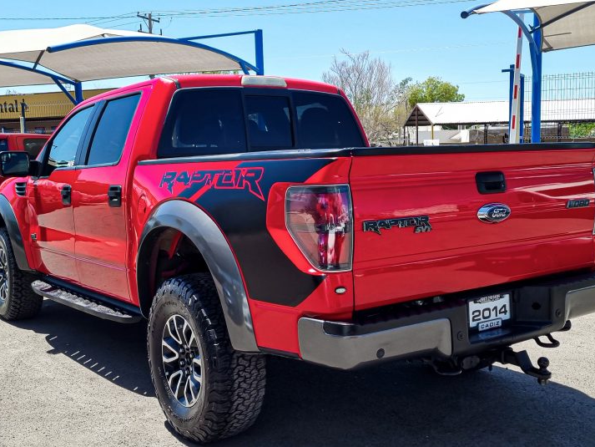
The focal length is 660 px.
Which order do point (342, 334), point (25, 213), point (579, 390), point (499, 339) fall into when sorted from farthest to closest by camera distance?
1. point (25, 213)
2. point (579, 390)
3. point (499, 339)
4. point (342, 334)

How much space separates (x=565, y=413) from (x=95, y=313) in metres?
3.00

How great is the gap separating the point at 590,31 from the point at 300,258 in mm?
12586

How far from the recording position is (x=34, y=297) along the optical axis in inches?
239

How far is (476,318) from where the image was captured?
3139 millimetres

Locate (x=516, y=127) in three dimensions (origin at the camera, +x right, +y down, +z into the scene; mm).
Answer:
(3808, -1672, 11398)

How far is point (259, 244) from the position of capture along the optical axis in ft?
9.74

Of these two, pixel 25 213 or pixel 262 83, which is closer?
pixel 262 83

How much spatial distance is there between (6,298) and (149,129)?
9.84ft

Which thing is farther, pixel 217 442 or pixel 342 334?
pixel 217 442

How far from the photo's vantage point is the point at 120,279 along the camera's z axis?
427 cm

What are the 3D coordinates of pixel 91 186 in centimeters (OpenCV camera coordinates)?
(-142, -25, 453)

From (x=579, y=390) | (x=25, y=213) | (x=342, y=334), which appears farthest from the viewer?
(x=25, y=213)

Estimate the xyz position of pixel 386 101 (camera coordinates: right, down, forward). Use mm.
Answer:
(6244, -8518, 45824)

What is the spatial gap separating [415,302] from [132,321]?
1.99 m

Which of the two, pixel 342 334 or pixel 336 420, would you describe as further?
pixel 336 420

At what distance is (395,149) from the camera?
2809 millimetres

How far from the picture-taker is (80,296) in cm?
497

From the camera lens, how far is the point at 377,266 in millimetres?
2800

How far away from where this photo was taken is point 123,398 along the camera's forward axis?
13.8 ft

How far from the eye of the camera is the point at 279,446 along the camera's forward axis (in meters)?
3.43

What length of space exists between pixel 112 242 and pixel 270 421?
1.56 m

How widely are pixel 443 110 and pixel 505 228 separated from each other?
37.3 meters
